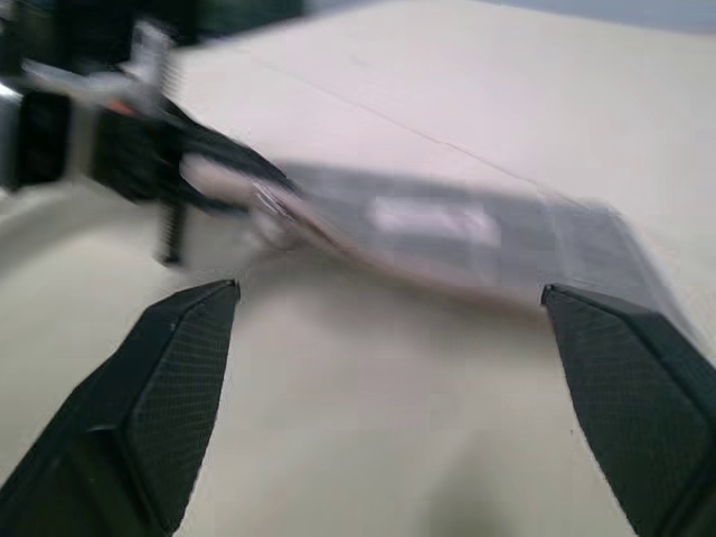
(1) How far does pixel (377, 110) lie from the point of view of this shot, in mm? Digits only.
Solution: 409
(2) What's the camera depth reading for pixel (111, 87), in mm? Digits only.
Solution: 199
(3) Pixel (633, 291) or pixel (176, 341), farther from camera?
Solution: pixel (633, 291)
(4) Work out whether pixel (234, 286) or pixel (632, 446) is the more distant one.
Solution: pixel (234, 286)
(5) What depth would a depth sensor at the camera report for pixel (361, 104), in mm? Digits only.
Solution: 421
